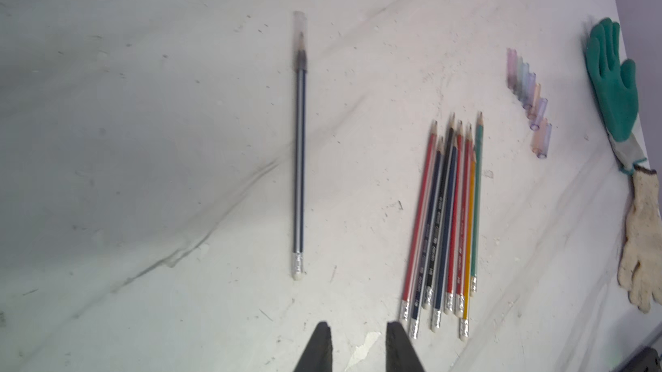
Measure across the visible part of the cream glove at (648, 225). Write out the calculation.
Actual size ≈ 21.9 cm
Edges: (644, 312), (651, 170)
Size in the image = √((651 - 644)² + (312 - 170)²) = 142 px
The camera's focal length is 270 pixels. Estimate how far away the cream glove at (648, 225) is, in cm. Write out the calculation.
Depth = focal length × actual size / size in the image = 270 × 21.9 / 142 = 41.6 cm
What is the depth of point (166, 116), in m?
0.185
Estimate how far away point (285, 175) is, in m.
0.214
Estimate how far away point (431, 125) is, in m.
0.284
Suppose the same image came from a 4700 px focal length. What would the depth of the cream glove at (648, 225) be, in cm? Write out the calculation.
Depth = focal length × actual size / size in the image = 4700 × 21.9 / 142 = 724.9 cm
